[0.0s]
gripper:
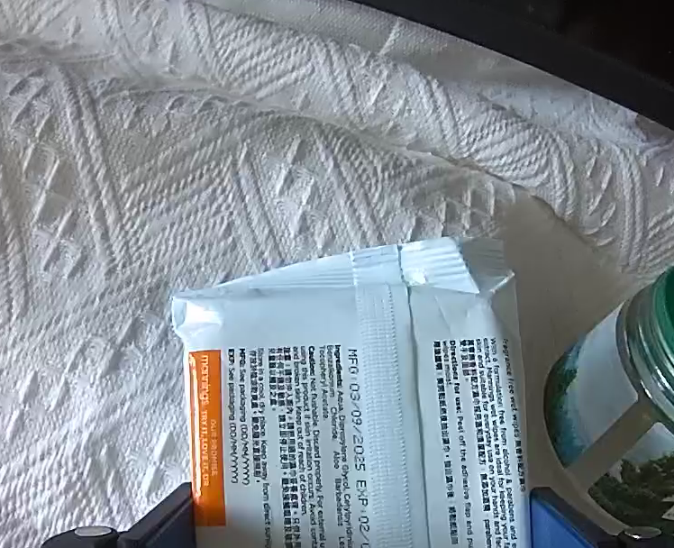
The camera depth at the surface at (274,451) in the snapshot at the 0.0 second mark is 13.2 centimetres.
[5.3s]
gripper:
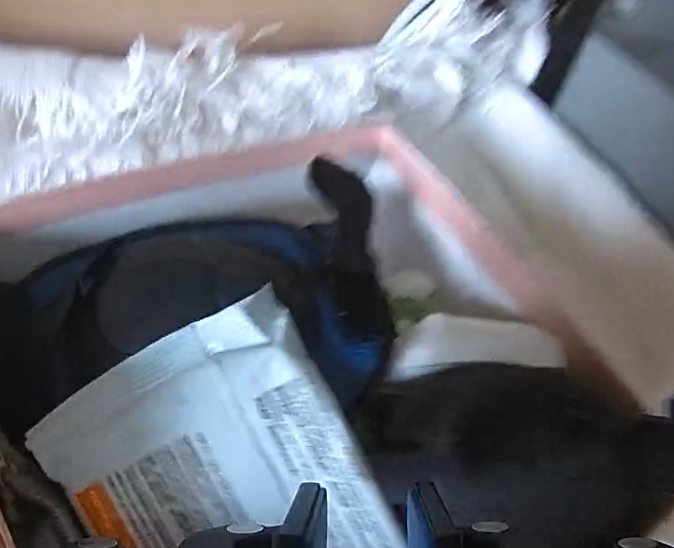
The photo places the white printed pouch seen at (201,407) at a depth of 17.8 centimetres.
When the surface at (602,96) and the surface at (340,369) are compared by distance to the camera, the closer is the surface at (340,369).
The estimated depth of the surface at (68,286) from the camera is 20.2 centimetres.
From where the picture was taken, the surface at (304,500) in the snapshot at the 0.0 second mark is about 12.8 centimetres away.
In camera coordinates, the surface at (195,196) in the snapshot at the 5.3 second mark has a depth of 24.4 centimetres.
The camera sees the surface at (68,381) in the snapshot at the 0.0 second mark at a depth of 19.3 centimetres.
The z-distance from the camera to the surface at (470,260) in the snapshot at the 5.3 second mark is 25.8 centimetres.
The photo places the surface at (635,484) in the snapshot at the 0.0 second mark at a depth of 20.1 centimetres.
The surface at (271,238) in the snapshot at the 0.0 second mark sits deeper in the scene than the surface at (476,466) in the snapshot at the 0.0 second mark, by 9.5 centimetres.
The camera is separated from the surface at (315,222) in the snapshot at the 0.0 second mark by 23.1 centimetres.
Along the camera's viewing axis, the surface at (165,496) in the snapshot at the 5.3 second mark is 16.7 centimetres out.
